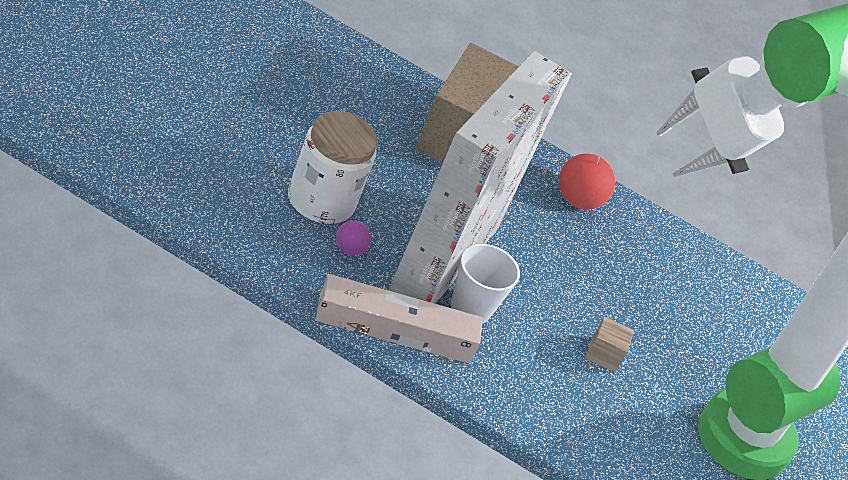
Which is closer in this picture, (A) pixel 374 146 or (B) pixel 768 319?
(A) pixel 374 146

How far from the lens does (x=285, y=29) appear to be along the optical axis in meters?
2.43

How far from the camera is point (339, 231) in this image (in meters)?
2.15

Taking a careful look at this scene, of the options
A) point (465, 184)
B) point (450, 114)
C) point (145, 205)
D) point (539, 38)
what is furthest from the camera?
point (539, 38)

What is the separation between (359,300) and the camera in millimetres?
2067

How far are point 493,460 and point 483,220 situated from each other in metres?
0.97

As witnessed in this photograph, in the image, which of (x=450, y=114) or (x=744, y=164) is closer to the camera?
(x=744, y=164)

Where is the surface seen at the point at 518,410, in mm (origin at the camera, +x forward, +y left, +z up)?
(2077, -111, -201)

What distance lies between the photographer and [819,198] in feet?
12.39

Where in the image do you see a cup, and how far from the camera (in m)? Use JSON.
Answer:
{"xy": [484, 280], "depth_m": 2.169}

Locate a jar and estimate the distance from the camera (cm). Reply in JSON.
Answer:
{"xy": [333, 167], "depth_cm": 211.8}

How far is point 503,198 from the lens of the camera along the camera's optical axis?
2167 millimetres

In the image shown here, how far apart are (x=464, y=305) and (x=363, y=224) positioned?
0.16 metres

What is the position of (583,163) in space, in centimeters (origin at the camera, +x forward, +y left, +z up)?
(231.7, -20.9, 10.0)

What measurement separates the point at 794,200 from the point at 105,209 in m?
2.00

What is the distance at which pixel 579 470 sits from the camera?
2.04 m

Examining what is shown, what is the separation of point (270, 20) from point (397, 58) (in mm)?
183

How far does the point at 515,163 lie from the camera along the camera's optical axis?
209.3 cm

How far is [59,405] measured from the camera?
2.82 metres
